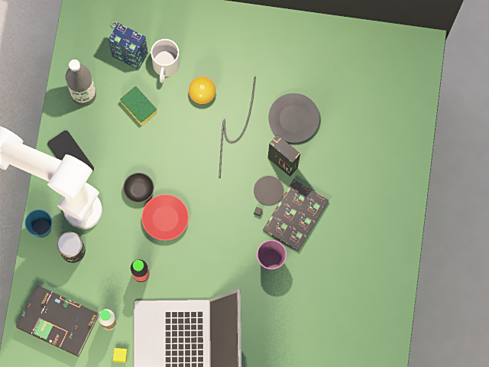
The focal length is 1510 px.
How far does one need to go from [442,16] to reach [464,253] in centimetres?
95.7

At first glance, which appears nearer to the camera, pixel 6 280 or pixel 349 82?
pixel 349 82

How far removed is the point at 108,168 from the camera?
15.077 feet

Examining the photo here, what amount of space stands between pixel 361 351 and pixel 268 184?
574 millimetres

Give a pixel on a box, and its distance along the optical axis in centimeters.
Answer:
[128,46], 451.1 centimeters

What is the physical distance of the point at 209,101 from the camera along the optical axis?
4.608 metres

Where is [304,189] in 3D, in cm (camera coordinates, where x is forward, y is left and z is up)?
(457.3, -18.1, -1.7)

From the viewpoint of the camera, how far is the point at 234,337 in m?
4.306

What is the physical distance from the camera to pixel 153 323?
14.691ft

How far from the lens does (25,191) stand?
520.5cm

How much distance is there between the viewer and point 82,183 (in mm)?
4115

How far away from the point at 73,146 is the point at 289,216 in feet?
2.259

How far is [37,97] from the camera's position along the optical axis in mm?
5282

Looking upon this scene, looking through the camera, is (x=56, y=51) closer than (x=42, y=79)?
Yes

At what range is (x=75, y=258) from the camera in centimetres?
446.8

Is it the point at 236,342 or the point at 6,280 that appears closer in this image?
the point at 236,342

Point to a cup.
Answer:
(271, 254)

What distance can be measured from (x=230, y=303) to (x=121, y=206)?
18.92 inches

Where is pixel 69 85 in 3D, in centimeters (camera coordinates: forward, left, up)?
(445.9, 51.6, 28.9)
